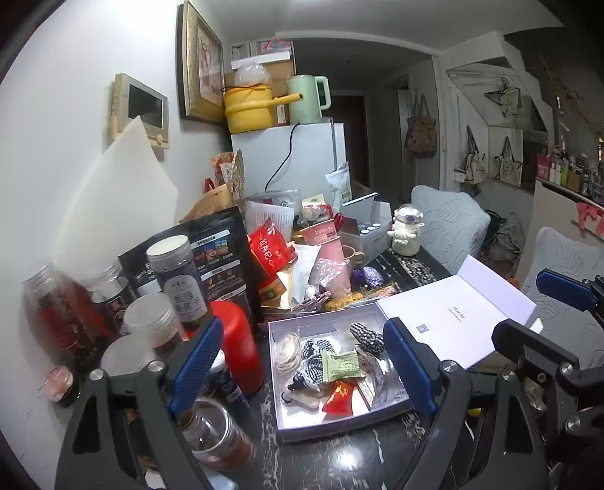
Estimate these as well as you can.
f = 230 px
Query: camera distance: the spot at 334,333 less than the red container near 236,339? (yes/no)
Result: no
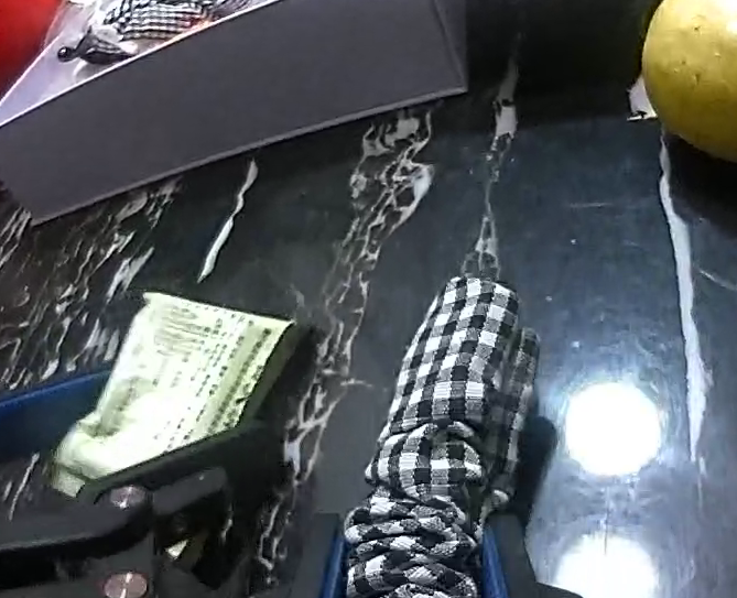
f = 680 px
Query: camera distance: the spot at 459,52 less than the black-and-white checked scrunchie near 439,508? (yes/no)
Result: no
